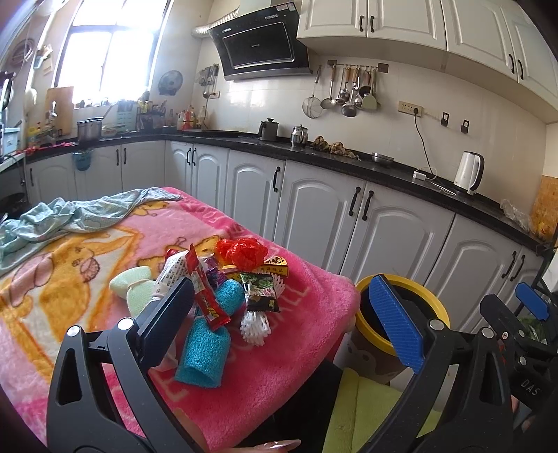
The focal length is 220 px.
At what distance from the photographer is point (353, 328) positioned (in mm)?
387

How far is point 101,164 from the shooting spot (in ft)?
3.790

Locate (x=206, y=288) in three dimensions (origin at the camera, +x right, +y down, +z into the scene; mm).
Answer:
(-93, 85, 253)

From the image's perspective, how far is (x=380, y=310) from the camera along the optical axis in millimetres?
95

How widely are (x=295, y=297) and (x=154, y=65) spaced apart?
2503mm

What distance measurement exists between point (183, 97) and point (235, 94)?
741 millimetres

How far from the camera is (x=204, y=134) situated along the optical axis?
1348mm

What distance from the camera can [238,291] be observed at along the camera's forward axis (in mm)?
281

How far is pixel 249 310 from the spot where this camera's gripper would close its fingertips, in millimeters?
156

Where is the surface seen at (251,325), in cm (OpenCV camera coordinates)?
(-3.4, 12.7, 23.9)

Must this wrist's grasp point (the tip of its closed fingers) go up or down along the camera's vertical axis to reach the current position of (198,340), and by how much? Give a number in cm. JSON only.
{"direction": "down", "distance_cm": 10.2}

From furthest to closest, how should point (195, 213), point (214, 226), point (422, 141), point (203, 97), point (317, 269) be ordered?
point (203, 97), point (422, 141), point (195, 213), point (214, 226), point (317, 269)

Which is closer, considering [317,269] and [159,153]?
[317,269]

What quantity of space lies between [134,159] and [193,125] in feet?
2.456

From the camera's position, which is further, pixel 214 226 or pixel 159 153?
pixel 159 153

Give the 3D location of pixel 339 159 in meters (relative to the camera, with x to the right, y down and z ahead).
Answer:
(0.274, -0.283, 0.925)

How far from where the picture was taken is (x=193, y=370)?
178 millimetres

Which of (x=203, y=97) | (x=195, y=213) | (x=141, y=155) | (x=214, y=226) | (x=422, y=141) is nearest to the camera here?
(x=214, y=226)

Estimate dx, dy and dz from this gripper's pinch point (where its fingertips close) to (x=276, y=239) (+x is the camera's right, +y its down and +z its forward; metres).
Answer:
(-0.012, 0.062, 1.024)

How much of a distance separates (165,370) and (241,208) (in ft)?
3.611

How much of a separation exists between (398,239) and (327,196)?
36.2 centimetres

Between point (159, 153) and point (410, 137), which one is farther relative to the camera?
point (159, 153)

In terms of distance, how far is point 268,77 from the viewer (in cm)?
151.0

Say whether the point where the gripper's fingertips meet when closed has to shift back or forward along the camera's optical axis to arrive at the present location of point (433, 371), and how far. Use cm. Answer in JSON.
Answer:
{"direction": "back", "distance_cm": 8.9}

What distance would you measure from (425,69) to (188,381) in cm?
168.5

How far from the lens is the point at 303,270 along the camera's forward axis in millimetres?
410

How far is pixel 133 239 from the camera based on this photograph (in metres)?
0.419
